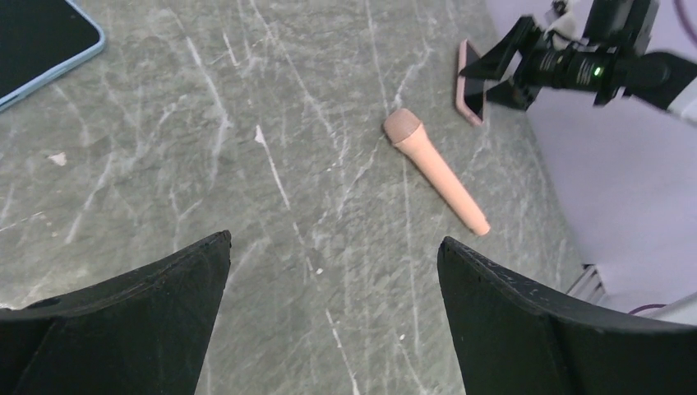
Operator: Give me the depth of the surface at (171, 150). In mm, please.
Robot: 336 mm
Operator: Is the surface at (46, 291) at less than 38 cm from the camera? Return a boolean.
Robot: true
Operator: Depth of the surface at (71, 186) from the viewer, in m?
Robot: 0.287 m
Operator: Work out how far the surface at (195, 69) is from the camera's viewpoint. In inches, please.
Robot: 14.4 in
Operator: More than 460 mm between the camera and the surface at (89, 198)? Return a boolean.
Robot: false
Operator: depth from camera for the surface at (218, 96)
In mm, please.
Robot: 373 mm
